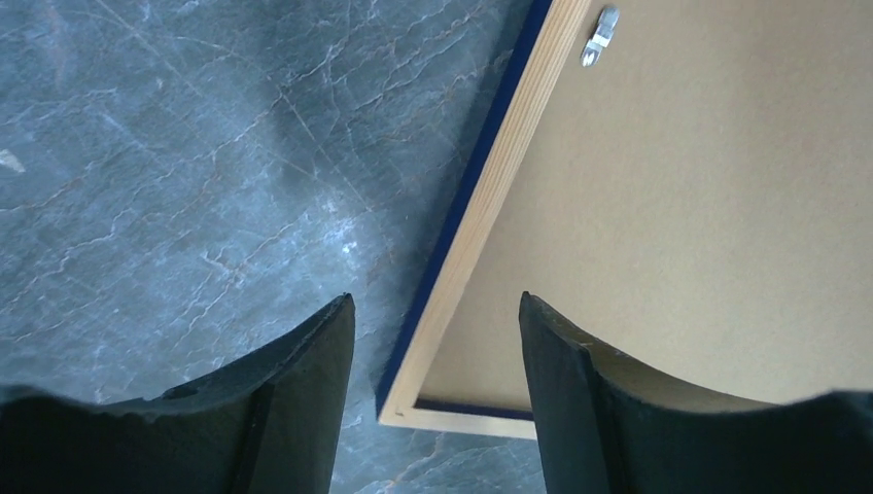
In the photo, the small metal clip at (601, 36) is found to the right of the gripper.
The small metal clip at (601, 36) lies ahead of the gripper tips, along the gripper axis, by 10 cm.
